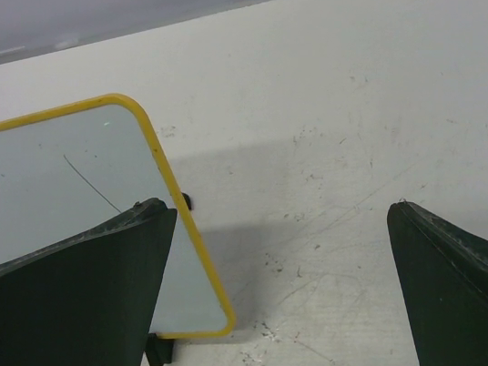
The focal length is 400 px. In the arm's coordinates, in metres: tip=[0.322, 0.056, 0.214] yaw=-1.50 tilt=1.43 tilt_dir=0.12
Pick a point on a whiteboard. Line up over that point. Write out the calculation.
Whiteboard: pixel (15, 182)
Where the gripper would land: (365, 311)
Gap right in the picture ~ -0.228 m
Gap up in the picture ~ 0.076 m
Picture right, in the arm's axes = (cos(yaw), sin(yaw)) = (cos(-1.50), sin(-1.50)) = (0.071, -0.997)
Picture up, in the arm's axes = (-sin(yaw), cos(yaw)) = (0.997, 0.071)
Move = gap right * picture right + gap up * picture up = -0.228 * (0.071, -0.997) + 0.076 * (0.997, 0.071) = (0.060, 0.233) m
New position = tip + move = (0.322, 0.056) + (0.060, 0.233) = (0.382, 0.289) m
Length of the move = sqrt(0.060**2 + 0.233**2) = 0.241 m
Lined up before moving (within 0.02 m)? 0.241 >= 0.02, so no
